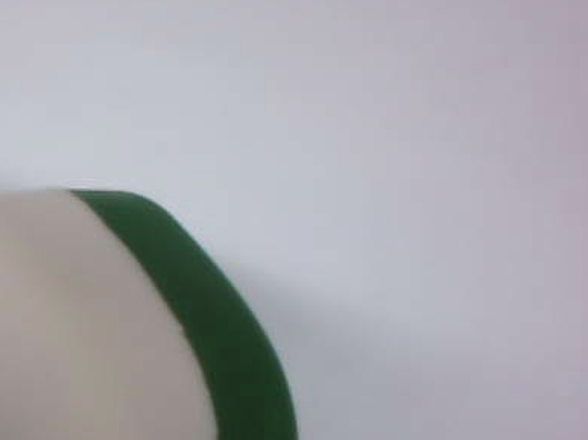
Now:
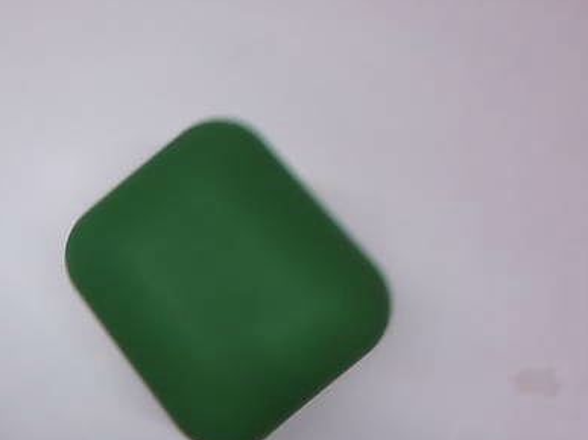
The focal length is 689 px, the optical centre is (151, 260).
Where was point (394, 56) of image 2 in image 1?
[272, 226]
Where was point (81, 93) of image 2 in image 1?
out of view
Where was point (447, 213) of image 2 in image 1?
out of view
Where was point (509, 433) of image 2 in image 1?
out of view
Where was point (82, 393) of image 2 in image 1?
out of view
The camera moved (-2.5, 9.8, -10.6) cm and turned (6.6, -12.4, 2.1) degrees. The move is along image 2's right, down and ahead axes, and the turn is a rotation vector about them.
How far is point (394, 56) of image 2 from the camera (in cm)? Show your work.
Match in image 1: (272, 226)
Lens distortion: small
With the camera's turn undone = (272, 226) rotated by (-6.6, 12.4, -2.1) degrees = (435, 299)
Disparity in y = 299 − 56 = 243 px
Pixels from centre = 299 − 260 = 39 px
Depth = (focal length × move down − pixels from centre × move ahead) ÷ disparity = (689 × 9.8 − 39 × (-10.6)) ÷ 243 = (6752.2 − (-413.4)) ÷ 243 = 7165.6 ÷ 243 = 29.5 cm
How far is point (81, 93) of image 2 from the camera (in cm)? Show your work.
Match in image 1: out of view, so can't triangulate
Depth by eye ≈ 31.8 cm
